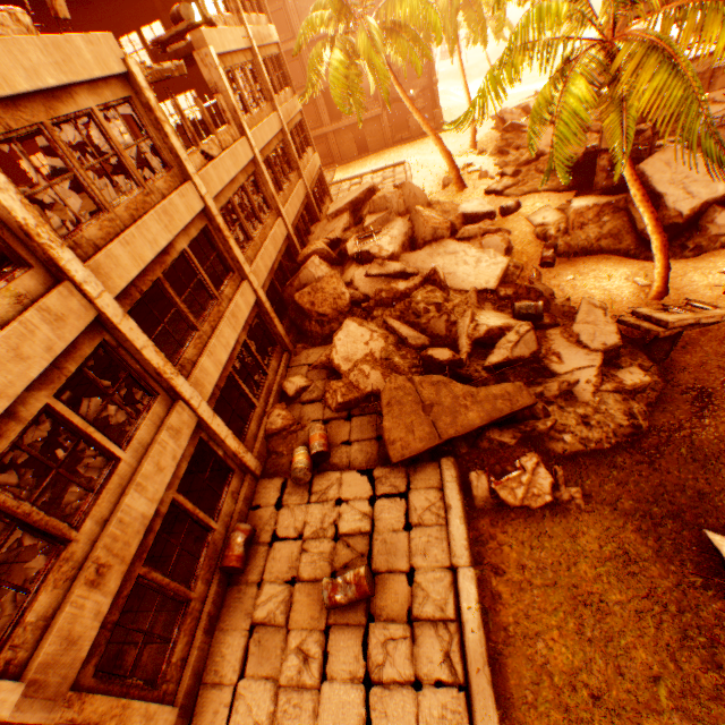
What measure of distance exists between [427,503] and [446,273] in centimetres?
892

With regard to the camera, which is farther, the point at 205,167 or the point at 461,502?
the point at 205,167

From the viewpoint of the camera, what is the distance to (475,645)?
6.11 m

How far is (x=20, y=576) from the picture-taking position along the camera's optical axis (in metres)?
5.75

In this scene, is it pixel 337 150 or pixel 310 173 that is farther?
pixel 337 150

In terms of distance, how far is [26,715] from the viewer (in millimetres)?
4418

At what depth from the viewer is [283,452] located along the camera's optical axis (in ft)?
34.7

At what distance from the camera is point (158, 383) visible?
24.4ft

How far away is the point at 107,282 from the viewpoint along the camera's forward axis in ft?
21.5

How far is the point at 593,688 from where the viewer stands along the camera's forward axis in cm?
550

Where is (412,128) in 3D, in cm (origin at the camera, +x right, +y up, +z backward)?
(454, 2107, -3266)

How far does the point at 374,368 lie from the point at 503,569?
19.7 feet

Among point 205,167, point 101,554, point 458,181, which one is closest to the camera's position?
point 101,554

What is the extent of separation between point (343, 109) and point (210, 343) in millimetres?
15401

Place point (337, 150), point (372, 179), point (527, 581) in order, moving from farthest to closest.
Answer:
point (337, 150) > point (372, 179) > point (527, 581)

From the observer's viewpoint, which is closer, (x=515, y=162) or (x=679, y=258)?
(x=679, y=258)

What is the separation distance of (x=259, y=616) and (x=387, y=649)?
274cm

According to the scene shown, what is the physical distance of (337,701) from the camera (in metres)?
6.15

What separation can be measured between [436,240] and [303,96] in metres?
13.1

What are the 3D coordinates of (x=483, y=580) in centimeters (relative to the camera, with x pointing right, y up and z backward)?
(232, -419, -696)

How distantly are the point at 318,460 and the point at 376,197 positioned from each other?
11895 mm

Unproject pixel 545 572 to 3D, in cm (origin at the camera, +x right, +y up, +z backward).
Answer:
(341, -392, -677)

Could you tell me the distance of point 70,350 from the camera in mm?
5832
